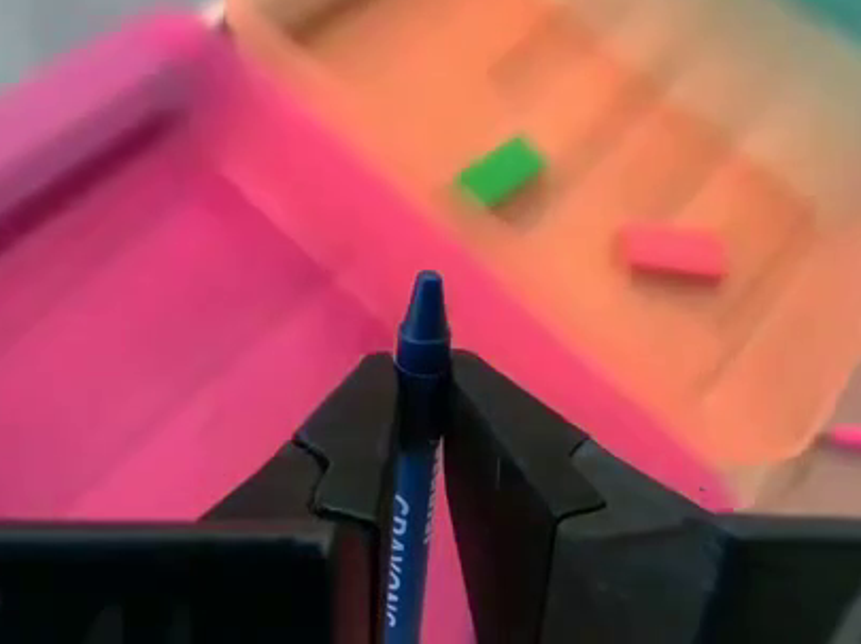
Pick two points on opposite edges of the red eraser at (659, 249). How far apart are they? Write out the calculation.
True size ≈ 4.9 cm
Endpoints: (620, 242), (729, 263)
Size in the image = √((729 - 620)² + (263 - 242)²) = 111 px
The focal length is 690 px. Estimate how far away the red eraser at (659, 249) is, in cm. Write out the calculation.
Distance from the camera = focal length · true size / size in the image = 690 · 4.9 / 111 = 30.5 cm
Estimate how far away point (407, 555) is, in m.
0.096
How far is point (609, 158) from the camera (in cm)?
32.1
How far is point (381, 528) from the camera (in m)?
0.064
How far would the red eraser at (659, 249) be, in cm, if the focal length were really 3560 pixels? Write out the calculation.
Distance from the camera = focal length · true size / size in the image = 3560 · 4.9 / 111 = 157.2 cm
